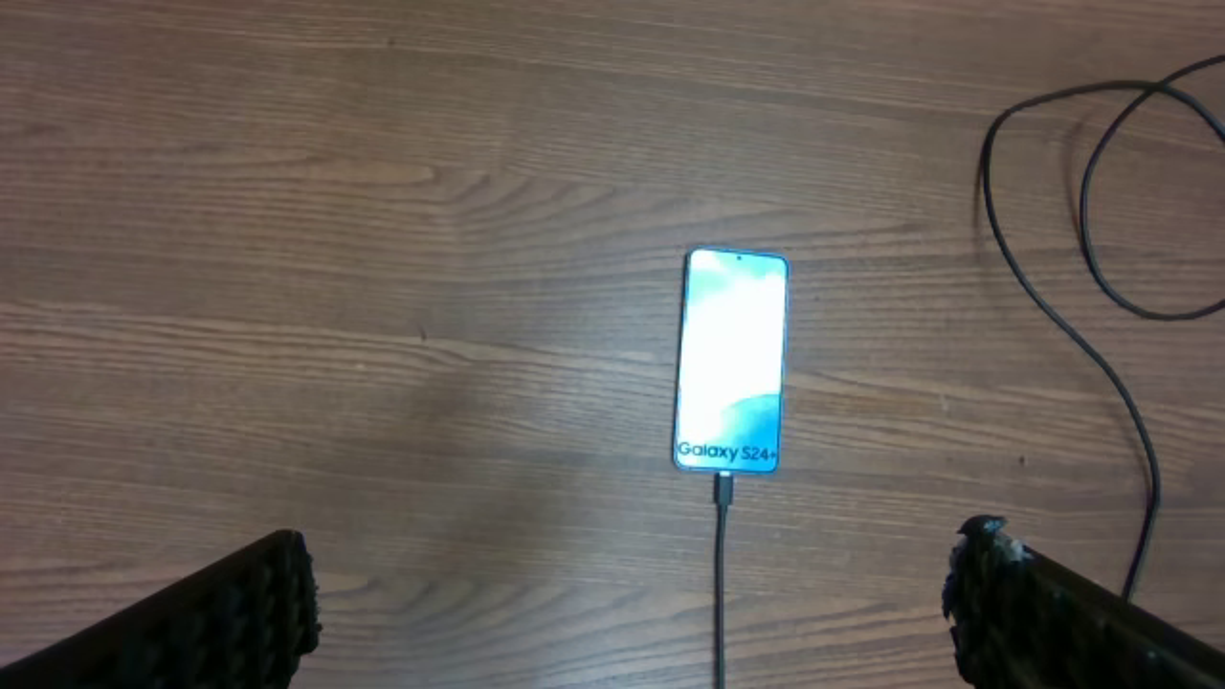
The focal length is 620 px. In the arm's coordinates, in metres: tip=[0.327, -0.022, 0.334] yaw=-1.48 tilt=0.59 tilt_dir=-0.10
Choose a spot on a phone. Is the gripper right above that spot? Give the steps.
Phone: at (734, 318)
Spot straight below the gripper: (551, 453)
Offset right in the picture ≈ 0.128 m
Offset up in the picture ≈ 0.096 m
Picture right, in the arm's axes = (cos(yaw), sin(yaw)) = (cos(-1.48), sin(-1.48)) = (0.091, -0.996)
Picture up, in the arm's axes = (-sin(yaw), cos(yaw)) = (0.996, 0.091)
Move = offset right × picture right + offset up × picture up = 0.128 × (0.091, -0.996) + 0.096 × (0.996, 0.091) = (0.107, -0.119) m
Target = tip + move = (0.327, -0.022) + (0.107, -0.119) = (0.434, -0.141) m
Length of the move = √(0.107² + (-0.119)²) = 0.160 m
Lined up (within 0.02 m)? 0.160 ≥ 0.02, so no
